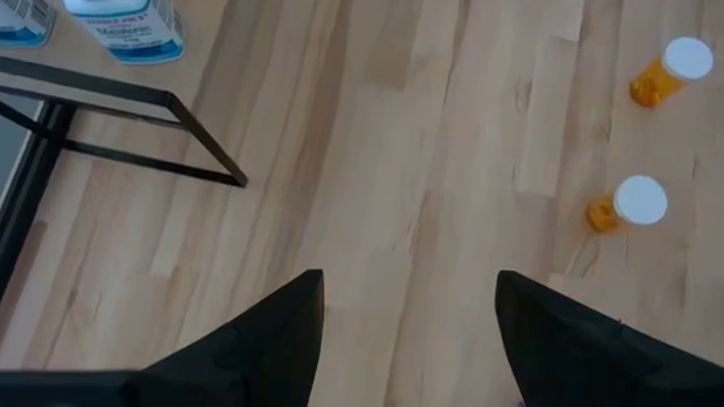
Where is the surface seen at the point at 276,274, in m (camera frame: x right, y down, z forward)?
(-0.085, 0.071, 0.429)

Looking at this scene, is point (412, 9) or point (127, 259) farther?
point (412, 9)

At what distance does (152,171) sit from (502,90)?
387 mm

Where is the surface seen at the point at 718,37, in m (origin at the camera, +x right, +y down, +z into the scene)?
(0.416, -0.194, 0.487)

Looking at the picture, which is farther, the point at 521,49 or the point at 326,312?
the point at 521,49

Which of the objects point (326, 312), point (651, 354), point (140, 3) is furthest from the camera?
point (326, 312)

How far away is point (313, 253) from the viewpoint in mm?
433

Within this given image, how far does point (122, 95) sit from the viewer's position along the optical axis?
0.913 feet

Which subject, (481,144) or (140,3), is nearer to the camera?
(140,3)

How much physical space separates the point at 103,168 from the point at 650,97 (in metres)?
0.589

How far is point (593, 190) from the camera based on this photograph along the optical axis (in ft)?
1.460

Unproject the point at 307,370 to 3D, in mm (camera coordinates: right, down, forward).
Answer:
(-11, 35, 88)

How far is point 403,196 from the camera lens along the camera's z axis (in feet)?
1.465

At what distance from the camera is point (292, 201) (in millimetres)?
446

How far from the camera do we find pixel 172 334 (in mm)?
415

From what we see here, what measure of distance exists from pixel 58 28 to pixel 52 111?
162 mm

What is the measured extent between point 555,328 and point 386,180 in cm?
37.8

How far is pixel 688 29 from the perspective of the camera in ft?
1.608

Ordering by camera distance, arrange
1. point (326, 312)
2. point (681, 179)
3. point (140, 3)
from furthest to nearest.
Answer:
point (681, 179)
point (326, 312)
point (140, 3)

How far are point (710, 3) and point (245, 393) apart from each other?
67.1 centimetres

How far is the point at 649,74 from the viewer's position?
44.1 cm

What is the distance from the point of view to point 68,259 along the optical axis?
434mm

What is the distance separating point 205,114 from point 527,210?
1.177 ft
